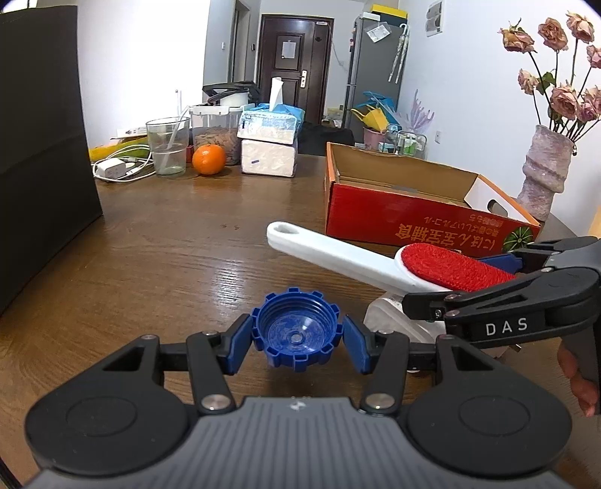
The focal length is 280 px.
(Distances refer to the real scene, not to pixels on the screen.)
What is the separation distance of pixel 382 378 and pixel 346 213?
26.5cm

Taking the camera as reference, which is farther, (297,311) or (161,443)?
(297,311)

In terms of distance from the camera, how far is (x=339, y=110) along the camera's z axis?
4.090 m

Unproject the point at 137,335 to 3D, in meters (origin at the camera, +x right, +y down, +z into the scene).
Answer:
(-0.132, 0.069, 0.194)

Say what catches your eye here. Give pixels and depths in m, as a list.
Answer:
- wooden table (169, 244): 0.302 m
- blue screw cap (296, 331): 0.163 m

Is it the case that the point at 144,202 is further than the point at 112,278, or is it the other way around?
the point at 144,202

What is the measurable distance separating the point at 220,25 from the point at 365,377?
3.346 metres

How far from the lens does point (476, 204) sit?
476 millimetres

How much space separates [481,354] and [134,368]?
0.118 metres

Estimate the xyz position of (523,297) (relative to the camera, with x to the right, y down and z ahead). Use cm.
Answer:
(10.6, 2.2, 10.0)

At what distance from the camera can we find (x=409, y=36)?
2.124m

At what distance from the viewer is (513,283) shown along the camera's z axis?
11.5cm

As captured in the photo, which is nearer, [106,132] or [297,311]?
[297,311]

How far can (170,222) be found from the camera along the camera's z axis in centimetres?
34.3

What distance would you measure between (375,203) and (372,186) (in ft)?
0.736

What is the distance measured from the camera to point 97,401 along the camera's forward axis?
0.159 feet

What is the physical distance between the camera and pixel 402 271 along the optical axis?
18.8 cm

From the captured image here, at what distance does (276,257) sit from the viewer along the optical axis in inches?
11.88
